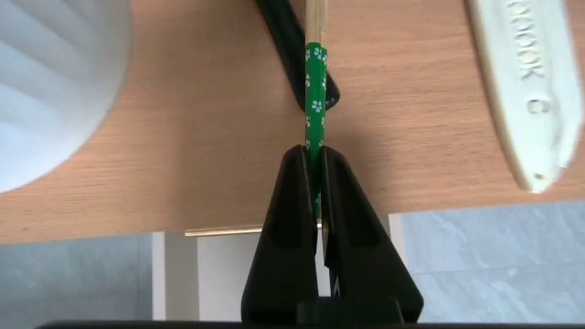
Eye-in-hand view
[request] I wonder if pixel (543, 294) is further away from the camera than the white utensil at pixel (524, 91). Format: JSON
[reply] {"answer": true}
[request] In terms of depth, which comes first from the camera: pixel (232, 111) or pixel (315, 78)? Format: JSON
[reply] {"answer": "pixel (315, 78)"}
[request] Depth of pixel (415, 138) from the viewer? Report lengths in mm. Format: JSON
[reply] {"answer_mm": 173}
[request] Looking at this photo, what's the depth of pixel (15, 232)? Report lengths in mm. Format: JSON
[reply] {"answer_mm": 170}
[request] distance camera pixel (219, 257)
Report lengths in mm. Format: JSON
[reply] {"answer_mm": 560}
